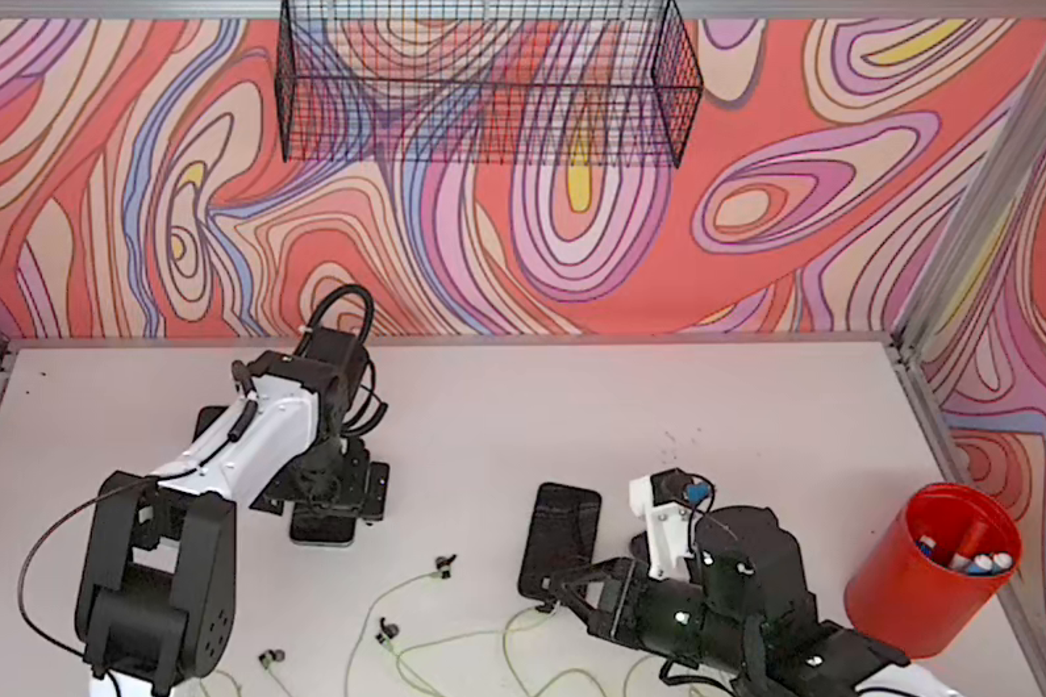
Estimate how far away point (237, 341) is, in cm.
125.9
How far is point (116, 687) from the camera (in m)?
0.64
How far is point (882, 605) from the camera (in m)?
0.99
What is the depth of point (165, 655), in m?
0.63
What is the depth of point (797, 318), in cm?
125.8
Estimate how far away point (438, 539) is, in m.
1.04
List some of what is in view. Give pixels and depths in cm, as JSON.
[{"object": "red plastic cup", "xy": [936, 568], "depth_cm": 84.6}]
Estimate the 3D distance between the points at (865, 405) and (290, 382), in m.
0.75
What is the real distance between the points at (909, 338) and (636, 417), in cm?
38.8
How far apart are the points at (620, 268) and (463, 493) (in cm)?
35.7
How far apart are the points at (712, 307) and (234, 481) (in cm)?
78.6
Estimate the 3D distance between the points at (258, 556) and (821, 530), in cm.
62.1
